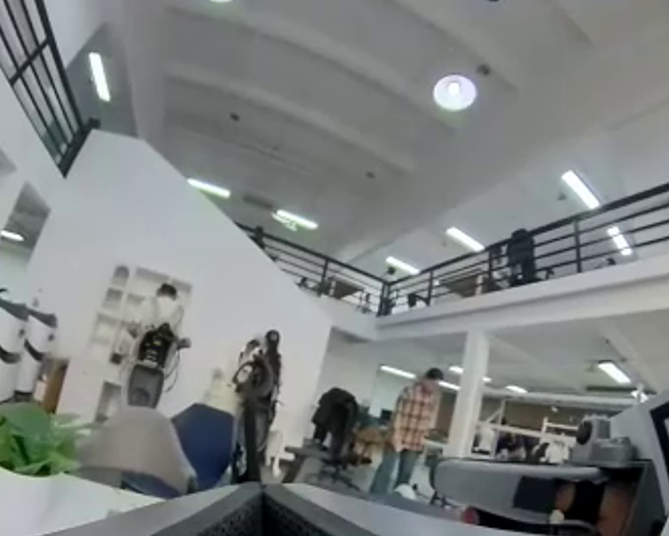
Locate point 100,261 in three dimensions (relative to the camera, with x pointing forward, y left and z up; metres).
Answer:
(2.738, 2.522, 0.177)

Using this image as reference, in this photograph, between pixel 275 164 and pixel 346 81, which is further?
pixel 275 164

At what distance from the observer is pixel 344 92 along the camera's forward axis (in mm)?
5243

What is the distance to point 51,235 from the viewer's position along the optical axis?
2.55m

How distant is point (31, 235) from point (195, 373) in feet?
13.06

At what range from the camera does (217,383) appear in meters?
3.03

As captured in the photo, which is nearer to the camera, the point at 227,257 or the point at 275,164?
the point at 227,257

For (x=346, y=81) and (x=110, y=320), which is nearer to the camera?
(x=110, y=320)

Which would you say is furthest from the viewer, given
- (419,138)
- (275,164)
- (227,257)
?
(275,164)

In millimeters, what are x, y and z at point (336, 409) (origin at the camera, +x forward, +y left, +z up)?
(3017, -69, -1472)

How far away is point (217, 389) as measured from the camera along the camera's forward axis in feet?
9.86

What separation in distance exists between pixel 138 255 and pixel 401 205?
565.0cm

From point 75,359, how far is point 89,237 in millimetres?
1431

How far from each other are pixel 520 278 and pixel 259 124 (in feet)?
17.05

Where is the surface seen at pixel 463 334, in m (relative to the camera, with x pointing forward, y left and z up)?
(4.410, -1.904, -0.904)

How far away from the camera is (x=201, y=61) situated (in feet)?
15.36

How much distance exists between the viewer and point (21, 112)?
1.77 meters

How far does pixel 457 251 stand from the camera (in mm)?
7851

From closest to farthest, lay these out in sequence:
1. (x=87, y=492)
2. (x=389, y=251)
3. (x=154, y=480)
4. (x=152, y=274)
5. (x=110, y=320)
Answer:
(x=87, y=492), (x=154, y=480), (x=110, y=320), (x=152, y=274), (x=389, y=251)

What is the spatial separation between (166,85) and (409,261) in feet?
23.21

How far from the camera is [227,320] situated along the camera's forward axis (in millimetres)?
3322

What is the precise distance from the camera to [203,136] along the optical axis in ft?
20.13

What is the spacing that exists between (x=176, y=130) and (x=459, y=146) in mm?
5598
